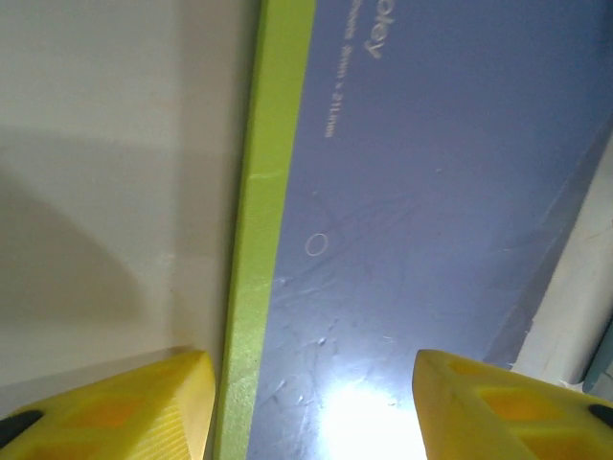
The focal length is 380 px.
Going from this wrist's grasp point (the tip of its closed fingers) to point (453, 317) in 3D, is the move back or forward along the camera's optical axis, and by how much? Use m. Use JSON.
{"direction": "forward", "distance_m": 0.058}

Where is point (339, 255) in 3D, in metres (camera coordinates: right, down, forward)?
(0.009, 0.007, 0.104)

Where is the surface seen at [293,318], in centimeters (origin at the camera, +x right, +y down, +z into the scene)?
(-0.4, 2.5, 10.5)

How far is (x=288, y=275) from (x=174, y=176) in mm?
39

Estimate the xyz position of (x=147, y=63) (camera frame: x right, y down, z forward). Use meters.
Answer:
(-0.027, -0.028, 0.062)

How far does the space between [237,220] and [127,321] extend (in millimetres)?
32

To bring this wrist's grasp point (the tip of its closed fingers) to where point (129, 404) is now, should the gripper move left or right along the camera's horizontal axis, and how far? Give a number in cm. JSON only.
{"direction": "left", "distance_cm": 3.6}

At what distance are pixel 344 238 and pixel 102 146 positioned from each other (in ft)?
0.200

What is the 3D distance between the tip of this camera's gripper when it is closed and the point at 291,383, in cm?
2.8

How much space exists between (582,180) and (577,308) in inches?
4.33

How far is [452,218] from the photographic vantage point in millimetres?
123

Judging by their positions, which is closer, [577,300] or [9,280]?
[9,280]

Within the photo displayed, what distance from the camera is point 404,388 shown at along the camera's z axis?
0.516ft

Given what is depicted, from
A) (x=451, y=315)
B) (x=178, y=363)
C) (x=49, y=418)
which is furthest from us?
(x=451, y=315)

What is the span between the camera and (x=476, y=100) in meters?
0.106

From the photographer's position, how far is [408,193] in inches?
4.23

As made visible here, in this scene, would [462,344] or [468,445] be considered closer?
[468,445]

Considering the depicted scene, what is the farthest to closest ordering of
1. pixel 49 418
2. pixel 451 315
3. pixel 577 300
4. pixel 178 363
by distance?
1. pixel 577 300
2. pixel 451 315
3. pixel 178 363
4. pixel 49 418

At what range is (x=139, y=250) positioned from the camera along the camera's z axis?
7.5 centimetres

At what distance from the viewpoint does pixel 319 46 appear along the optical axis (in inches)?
2.96

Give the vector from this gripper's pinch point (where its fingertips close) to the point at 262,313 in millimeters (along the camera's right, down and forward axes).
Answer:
(-13, -13, 4)

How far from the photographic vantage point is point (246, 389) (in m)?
0.107

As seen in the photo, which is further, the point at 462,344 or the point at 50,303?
the point at 462,344

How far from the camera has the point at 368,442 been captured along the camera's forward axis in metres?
0.162

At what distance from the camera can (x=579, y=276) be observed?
0.210 meters

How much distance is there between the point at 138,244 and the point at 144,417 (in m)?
0.031

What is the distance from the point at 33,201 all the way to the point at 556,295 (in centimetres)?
23.5
